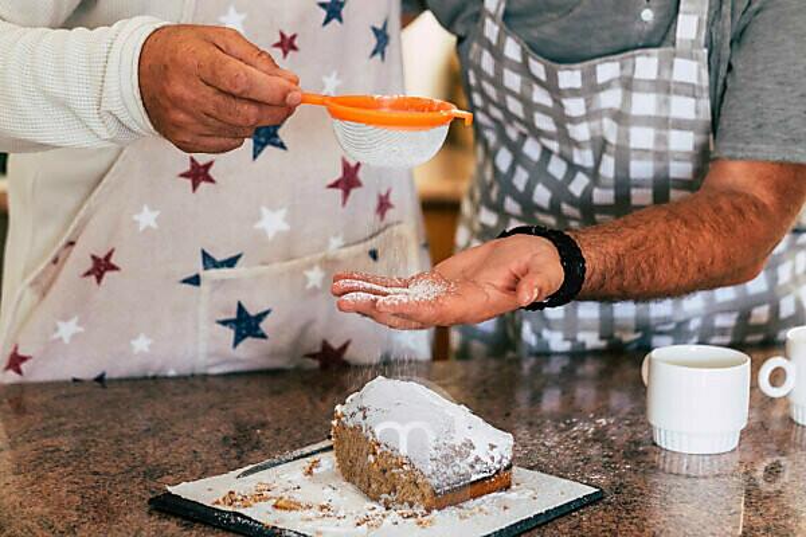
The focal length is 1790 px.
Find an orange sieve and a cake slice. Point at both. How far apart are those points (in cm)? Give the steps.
Orange sieve: at (390, 126), depth ≈ 130.4 cm
Cake slice: at (418, 447), depth ≈ 125.9 cm
Offset across the image ≈ 23.1 cm
Depth offset = 130.4 − 125.9 = 4.5 cm
Distance = √(offset across the image² + depth offset²) = √(23.1² + 4.5²) = 23.5 cm
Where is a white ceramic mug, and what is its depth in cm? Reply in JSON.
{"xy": [696, 398], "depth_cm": 137.0}
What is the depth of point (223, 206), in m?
1.588
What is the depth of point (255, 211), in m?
1.599
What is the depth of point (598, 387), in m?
1.558
